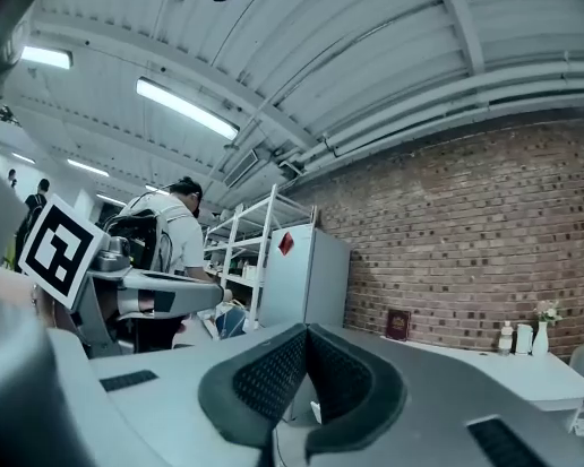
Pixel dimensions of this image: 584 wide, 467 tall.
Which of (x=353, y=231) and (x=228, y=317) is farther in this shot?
(x=353, y=231)

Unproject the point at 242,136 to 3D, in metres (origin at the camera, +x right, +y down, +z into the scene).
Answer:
(-0.732, -1.407, 2.280)

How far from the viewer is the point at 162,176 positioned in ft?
12.414

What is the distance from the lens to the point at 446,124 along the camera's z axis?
1.036 m

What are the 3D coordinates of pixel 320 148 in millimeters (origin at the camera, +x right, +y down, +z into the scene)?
(301, -934, 1745)

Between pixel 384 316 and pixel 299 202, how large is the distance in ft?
6.100

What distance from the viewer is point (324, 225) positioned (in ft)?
6.450

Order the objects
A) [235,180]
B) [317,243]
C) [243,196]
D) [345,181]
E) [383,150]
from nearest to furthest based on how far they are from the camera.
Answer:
1. [317,243]
2. [383,150]
3. [345,181]
4. [235,180]
5. [243,196]

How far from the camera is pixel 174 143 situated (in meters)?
2.544

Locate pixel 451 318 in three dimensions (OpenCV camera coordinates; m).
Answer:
(1.042, 0.563, 0.772)

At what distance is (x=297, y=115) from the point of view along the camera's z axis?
1.834 m

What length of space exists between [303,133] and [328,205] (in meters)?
0.976

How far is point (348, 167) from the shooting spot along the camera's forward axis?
1932 mm

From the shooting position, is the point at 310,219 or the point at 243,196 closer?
the point at 310,219

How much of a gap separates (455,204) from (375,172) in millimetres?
859

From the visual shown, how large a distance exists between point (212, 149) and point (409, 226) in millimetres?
3078

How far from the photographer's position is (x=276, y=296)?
1.287 metres

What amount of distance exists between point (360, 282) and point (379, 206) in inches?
28.82

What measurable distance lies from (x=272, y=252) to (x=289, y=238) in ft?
0.776

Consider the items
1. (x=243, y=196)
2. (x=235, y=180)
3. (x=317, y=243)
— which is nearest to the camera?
(x=317, y=243)

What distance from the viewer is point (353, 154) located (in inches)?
65.31

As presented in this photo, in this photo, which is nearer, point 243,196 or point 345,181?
point 345,181

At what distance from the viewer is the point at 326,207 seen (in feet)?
6.650
